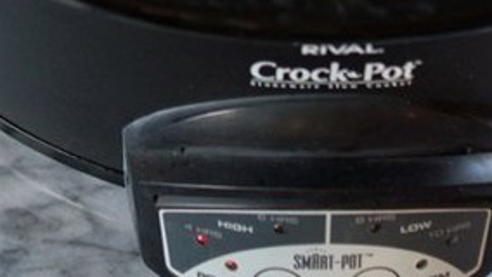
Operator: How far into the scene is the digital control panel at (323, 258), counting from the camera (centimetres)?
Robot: The camera is 79.1 cm from the digital control panel at (323, 258).
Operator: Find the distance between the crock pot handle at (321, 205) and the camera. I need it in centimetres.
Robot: Estimated at 76.5 cm.
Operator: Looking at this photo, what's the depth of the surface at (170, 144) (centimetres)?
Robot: It's 78.0 cm away.
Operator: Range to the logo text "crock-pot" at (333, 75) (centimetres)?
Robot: 74.0 cm, roughly.
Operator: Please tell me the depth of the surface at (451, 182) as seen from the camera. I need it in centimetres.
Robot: Roughly 76.2 cm from the viewpoint.
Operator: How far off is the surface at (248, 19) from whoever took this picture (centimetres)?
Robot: 71.9 cm from the camera.
